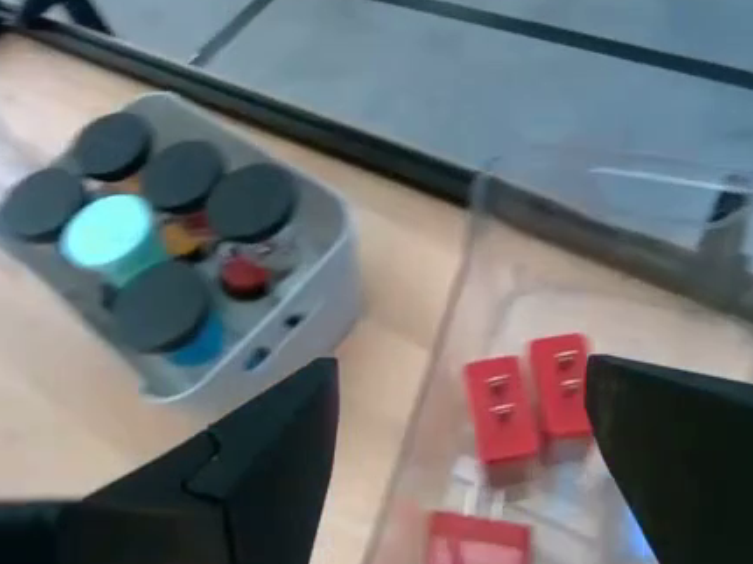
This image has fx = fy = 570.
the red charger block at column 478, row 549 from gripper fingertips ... 0.171 m
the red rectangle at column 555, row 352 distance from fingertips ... 0.161 m
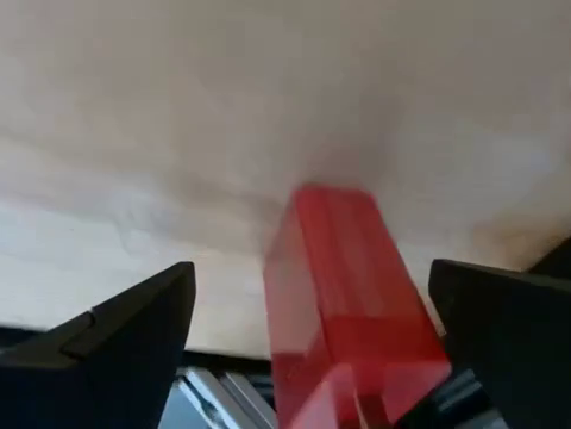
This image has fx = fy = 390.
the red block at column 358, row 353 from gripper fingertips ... 0.034 m
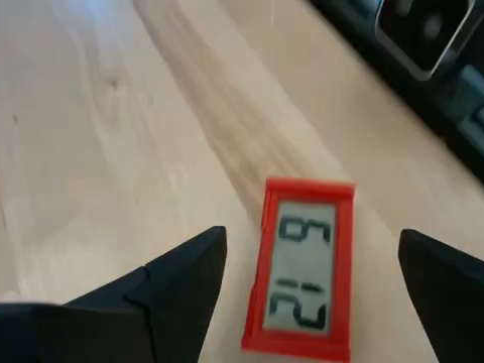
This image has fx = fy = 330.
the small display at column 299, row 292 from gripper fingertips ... 0.021 m
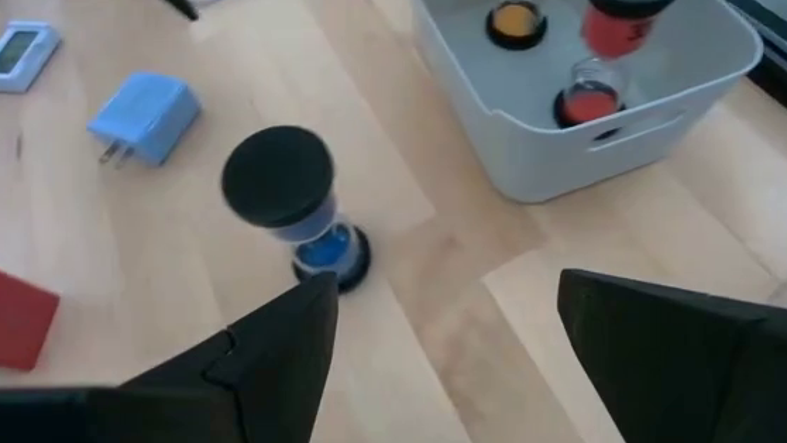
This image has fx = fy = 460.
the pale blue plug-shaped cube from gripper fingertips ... 0.278 m
